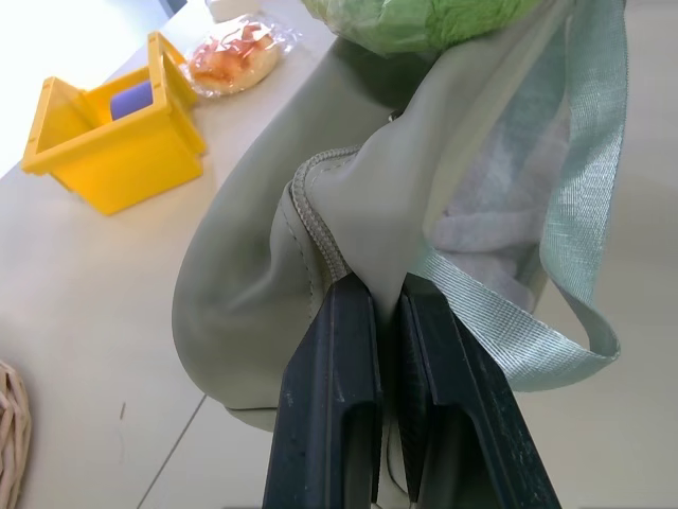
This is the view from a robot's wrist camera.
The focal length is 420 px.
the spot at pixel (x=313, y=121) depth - 117 mm
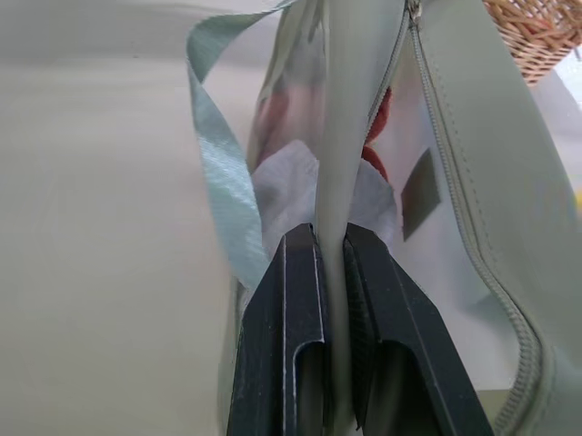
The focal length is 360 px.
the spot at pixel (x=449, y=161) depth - 90 mm
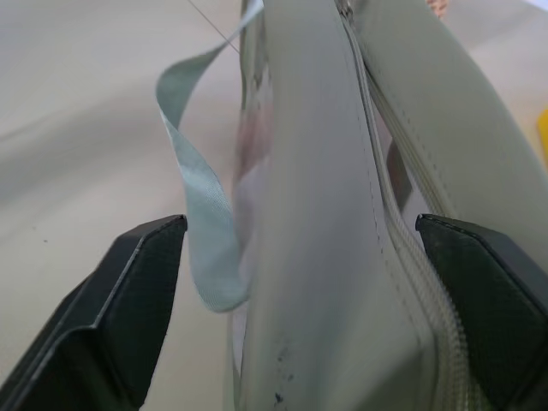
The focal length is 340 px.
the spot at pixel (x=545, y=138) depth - 304 mm
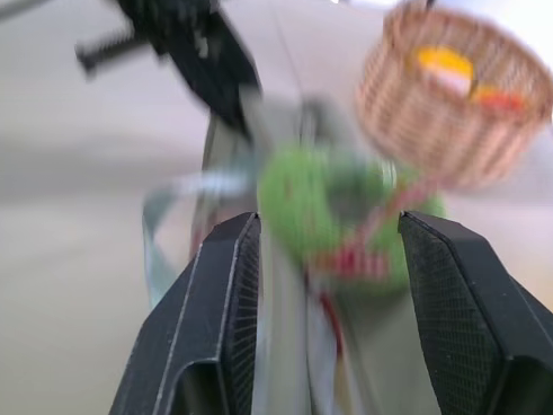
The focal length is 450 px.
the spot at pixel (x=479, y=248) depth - 74 mm
